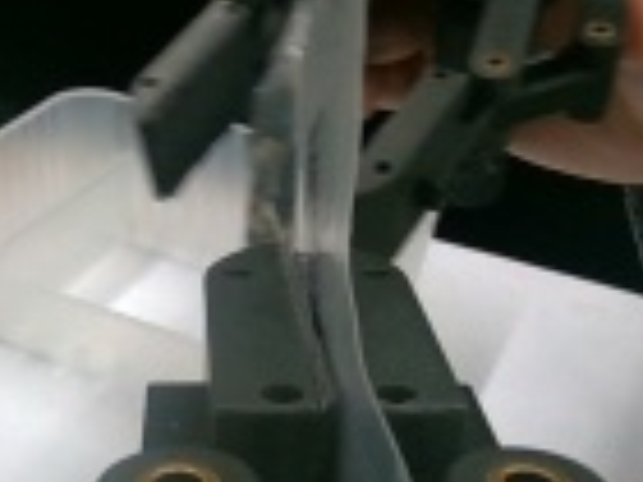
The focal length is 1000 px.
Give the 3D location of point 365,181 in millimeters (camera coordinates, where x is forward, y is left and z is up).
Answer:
(189, -8, 11)

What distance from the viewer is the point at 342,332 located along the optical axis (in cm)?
9.0

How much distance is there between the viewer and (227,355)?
3.67 inches

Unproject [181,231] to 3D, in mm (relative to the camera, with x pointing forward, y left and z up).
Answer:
(591, 84, 5)

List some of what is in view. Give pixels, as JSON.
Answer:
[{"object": "film", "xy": [328, 84]}]

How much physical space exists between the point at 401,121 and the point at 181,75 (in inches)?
1.85

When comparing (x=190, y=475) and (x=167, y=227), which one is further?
(x=167, y=227)

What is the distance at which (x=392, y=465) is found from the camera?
0.254ft

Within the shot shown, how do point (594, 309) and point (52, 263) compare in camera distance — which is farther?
point (594, 309)

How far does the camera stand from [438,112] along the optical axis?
201 mm

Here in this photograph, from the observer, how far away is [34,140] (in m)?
0.550

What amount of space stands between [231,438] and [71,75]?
1336 mm

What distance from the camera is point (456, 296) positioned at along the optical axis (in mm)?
610

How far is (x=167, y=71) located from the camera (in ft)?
0.689

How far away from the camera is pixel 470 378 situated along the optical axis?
1.766 feet

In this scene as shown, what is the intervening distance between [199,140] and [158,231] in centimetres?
38.6
